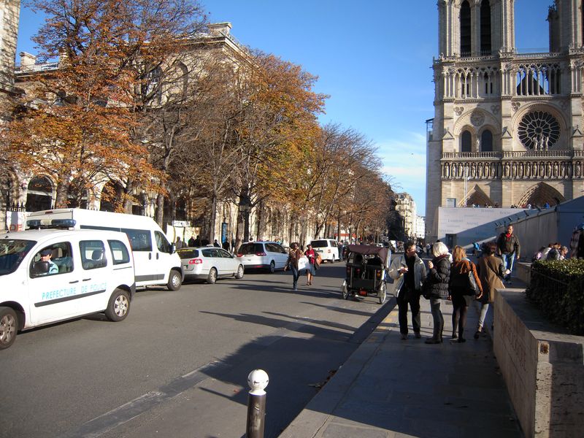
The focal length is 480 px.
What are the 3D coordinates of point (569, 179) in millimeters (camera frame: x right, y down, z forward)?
(37094, -5216, 63969)

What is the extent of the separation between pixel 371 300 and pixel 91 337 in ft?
29.9

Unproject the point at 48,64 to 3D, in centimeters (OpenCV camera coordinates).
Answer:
(-1321, -838, 2598)

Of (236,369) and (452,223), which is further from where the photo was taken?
(452,223)

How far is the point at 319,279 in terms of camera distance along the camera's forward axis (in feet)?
72.8

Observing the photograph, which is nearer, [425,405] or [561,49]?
[425,405]

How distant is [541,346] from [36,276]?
7.28m

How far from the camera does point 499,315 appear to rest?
655cm

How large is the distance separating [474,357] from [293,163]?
26.0 metres

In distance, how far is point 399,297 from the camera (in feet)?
28.2

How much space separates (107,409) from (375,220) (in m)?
65.4

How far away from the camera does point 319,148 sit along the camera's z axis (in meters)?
41.8

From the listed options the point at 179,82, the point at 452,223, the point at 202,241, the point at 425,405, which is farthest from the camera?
the point at 452,223

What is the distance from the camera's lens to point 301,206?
38.5 meters

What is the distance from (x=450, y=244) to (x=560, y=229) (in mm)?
19259

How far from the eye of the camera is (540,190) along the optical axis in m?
65.8

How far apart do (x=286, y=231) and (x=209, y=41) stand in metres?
35.2

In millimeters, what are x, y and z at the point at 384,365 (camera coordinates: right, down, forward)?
(1283, 2034, 6656)

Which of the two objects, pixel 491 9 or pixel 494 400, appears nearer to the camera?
pixel 494 400

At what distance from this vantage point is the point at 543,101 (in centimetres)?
6525

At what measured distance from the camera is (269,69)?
30266 mm

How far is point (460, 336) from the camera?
812 cm

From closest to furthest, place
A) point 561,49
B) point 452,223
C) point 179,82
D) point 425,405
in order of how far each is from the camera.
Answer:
point 425,405 → point 179,82 → point 452,223 → point 561,49
